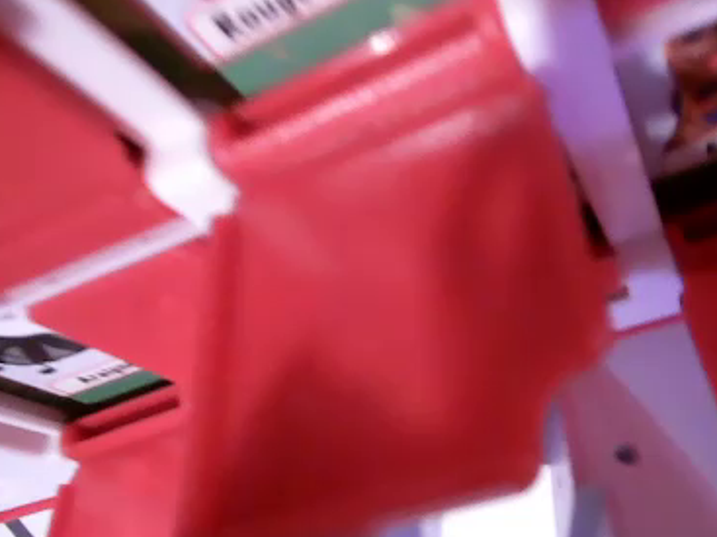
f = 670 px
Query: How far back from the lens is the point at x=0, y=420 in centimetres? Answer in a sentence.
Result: Its depth is about 10.5 centimeters.
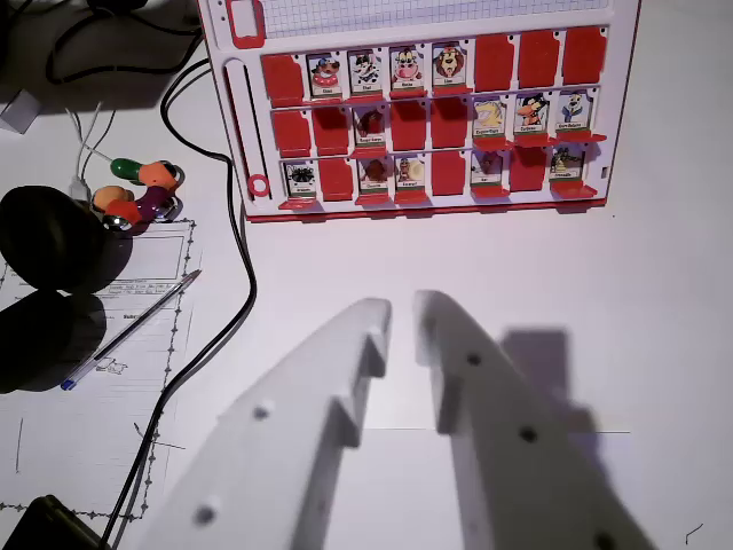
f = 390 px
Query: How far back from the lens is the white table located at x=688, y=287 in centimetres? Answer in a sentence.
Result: Its depth is about 30.6 centimeters.
